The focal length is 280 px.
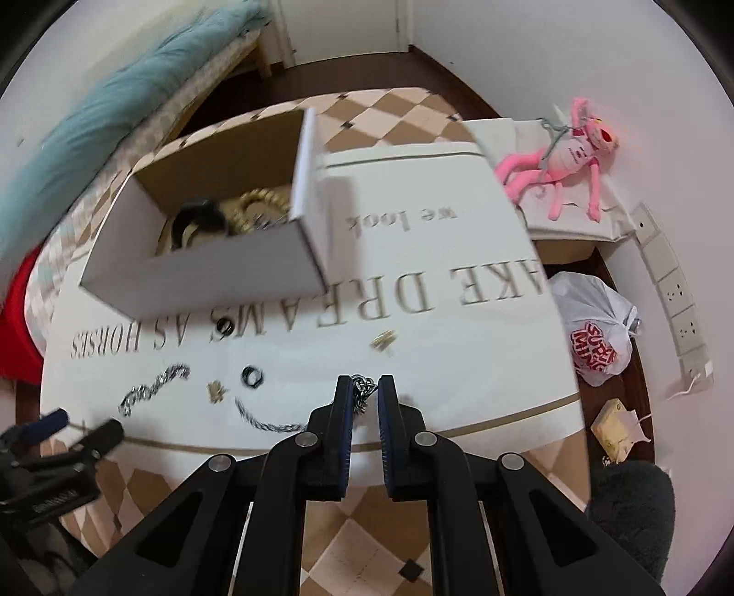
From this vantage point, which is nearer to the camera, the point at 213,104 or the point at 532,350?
the point at 532,350

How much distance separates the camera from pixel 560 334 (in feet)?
0.510

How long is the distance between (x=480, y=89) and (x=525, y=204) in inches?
35.32

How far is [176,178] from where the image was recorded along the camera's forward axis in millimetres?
190

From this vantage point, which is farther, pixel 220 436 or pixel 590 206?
pixel 590 206

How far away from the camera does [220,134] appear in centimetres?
16.6

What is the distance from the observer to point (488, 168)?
0.719 ft

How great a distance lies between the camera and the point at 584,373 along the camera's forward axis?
18.86 inches

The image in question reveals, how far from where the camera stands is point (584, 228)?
0.472 m

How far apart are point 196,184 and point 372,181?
0.159 m

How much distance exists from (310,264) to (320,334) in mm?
45

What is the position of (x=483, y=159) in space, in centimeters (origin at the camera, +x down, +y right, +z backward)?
(-14.5, 11.3, -22.5)

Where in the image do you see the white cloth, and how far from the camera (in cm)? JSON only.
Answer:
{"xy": [459, 358], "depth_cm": 15.7}

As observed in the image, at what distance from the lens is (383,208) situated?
205 millimetres

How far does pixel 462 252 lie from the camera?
0.185 metres

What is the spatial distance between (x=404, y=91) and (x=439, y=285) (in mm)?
303

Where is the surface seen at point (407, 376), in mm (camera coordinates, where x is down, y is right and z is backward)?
(36, 24, -155)

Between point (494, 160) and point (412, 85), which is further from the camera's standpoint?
point (412, 85)
